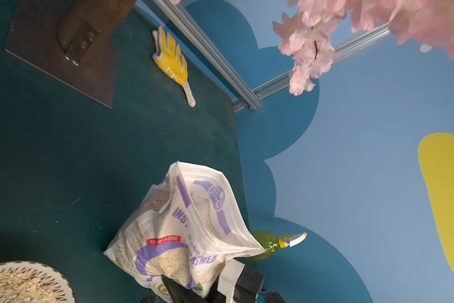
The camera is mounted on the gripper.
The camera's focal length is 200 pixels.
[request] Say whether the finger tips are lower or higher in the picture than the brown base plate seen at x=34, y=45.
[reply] In the picture, the finger tips appear lower than the brown base plate seen at x=34, y=45.
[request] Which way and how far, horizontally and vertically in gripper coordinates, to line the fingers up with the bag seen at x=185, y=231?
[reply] The in-plane displacement from the gripper axis to the bag seen at x=185, y=231 amounts to 3.0 centimetres to the left and 5.8 centimetres down.
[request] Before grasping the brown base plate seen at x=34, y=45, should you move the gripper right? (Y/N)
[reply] N.
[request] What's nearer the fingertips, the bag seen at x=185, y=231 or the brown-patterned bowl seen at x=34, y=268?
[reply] Should be the bag.
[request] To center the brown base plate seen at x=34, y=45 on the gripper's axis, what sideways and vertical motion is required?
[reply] The sideways and vertical offset from the gripper's axis to the brown base plate seen at x=34, y=45 is 24.7 centimetres to the left and 12.0 centimetres up.
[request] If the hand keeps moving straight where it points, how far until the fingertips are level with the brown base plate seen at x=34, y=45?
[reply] About 26.6 centimetres.
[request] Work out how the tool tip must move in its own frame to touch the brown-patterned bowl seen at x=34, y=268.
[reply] Go 18.2 centimetres to the left, 7.8 centimetres down and 8.2 centimetres forward.
